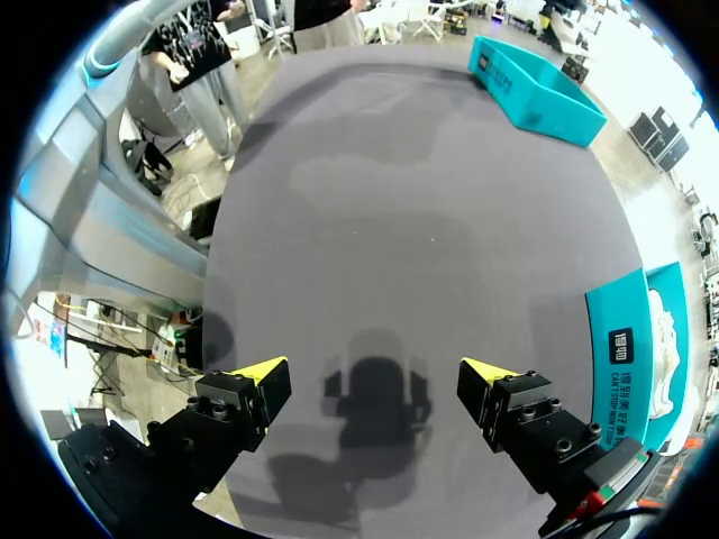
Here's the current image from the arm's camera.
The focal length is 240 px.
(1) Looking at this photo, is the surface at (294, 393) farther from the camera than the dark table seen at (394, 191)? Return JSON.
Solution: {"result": false}
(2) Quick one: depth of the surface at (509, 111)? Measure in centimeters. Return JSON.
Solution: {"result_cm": 40.9}
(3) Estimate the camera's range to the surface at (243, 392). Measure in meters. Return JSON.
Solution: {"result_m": 0.066}
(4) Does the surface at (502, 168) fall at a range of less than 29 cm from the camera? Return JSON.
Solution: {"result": false}
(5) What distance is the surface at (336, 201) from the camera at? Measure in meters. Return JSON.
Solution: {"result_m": 0.351}
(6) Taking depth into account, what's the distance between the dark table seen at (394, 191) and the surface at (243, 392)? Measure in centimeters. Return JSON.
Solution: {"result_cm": 34.5}
